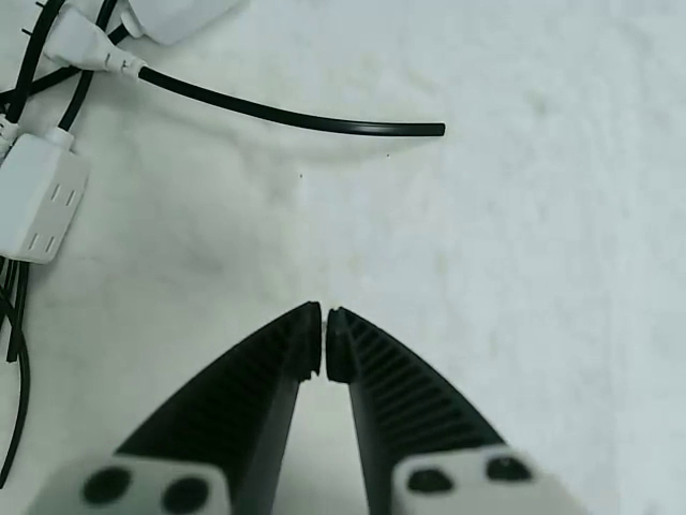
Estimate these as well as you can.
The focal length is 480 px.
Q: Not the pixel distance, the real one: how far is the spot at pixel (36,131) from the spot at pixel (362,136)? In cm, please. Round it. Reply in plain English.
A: Close to 15cm.
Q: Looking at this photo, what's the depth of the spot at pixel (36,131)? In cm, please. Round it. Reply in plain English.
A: Estimated at 22cm.
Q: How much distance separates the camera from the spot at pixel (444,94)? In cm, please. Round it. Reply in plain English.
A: The camera is 20cm from the spot at pixel (444,94).
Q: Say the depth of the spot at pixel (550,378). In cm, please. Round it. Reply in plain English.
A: 19cm or so.
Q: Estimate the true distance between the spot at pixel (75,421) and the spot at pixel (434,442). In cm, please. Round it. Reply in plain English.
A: It's about 19cm.
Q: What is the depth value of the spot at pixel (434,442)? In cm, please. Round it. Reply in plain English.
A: Somewhere near 9cm.
